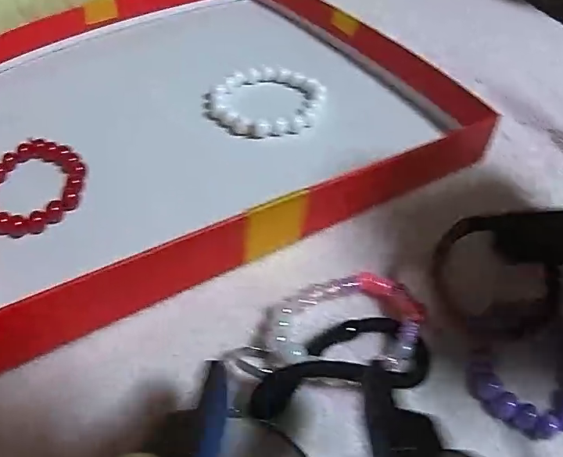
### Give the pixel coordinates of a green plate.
No green plate in view, so I can't say.

### Please tell me whether point (227, 112) or point (64, 309) is farther from the camera. Use a full sentence.
Given point (227, 112) and point (64, 309), the farther one from the lens is point (227, 112).

### Let me know the depth of the red tray located at (136, 283). Use a full sentence.
From the viewpoint of this photo, the red tray located at (136, 283) is 16.3 cm away.

